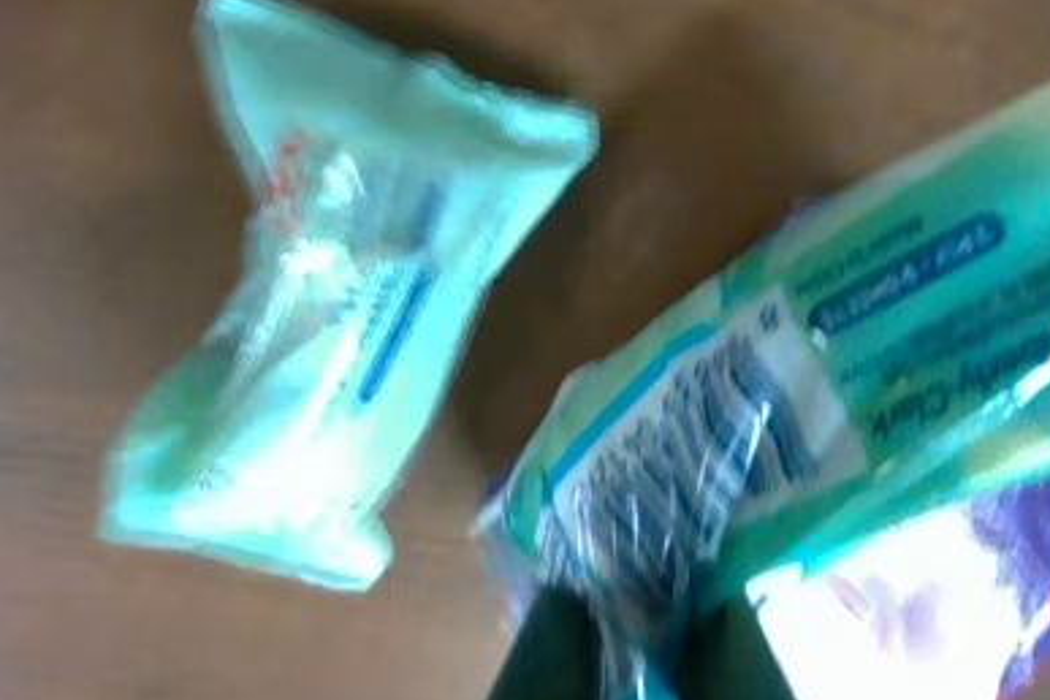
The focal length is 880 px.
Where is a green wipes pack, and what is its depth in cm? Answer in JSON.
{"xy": [411, 164], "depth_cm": 18.4}
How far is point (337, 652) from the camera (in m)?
0.242
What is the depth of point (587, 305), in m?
0.236
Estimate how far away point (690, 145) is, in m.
0.233
